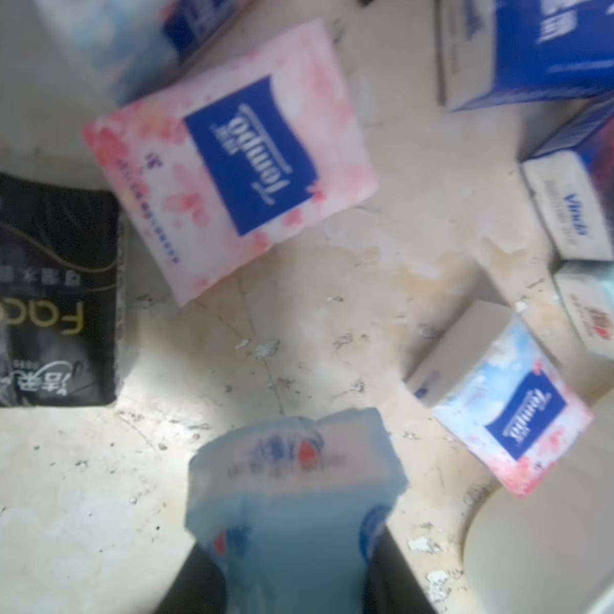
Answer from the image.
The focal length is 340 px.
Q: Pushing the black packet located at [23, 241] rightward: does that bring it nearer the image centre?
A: yes
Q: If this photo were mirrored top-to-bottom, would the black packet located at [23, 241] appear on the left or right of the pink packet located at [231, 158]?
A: left
